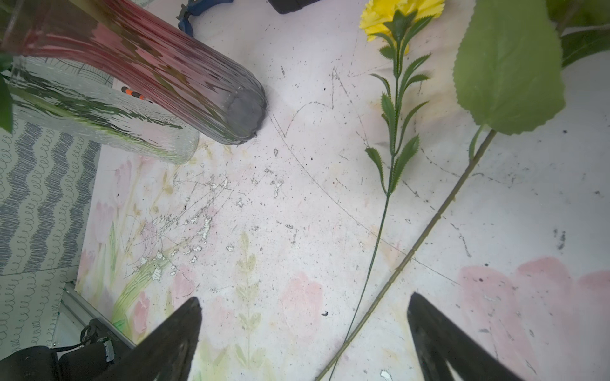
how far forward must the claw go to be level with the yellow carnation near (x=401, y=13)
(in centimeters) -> 17.5 cm
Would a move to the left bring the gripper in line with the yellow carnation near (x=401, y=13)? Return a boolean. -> false
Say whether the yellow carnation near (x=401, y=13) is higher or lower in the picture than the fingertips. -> higher
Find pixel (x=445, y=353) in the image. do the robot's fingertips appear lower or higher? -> higher
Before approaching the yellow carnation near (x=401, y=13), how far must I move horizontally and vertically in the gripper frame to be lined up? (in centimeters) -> 8.7 cm to the right, then 13.2 cm up
